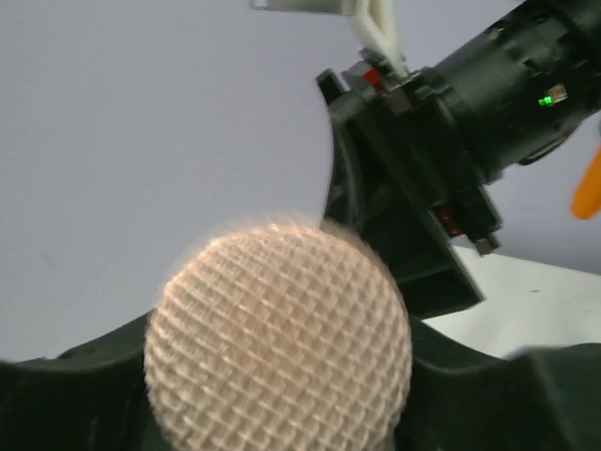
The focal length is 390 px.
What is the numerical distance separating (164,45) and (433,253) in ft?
1.25

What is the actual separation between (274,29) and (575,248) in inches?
22.01

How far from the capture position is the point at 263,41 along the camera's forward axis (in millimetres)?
512

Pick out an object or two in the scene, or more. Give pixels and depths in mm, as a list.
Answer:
- peach microphone (277, 347): 69 mm

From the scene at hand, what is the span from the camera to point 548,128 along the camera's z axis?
0.15 m

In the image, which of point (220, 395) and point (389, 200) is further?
point (389, 200)

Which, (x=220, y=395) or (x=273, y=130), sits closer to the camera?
(x=220, y=395)

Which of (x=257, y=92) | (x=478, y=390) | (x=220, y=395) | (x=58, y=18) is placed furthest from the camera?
(x=257, y=92)

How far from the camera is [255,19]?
49.8cm

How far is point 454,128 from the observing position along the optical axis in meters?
0.14

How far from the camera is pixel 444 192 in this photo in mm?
149

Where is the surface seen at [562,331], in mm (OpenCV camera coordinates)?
(346, 139, 505)

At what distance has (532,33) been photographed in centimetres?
15.0

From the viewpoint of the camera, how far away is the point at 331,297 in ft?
0.24

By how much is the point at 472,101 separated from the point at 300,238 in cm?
11.1

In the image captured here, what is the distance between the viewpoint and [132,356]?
0.234ft

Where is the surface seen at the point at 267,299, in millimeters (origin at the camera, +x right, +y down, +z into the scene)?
(-6, 13, 71)

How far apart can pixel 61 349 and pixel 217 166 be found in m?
0.26
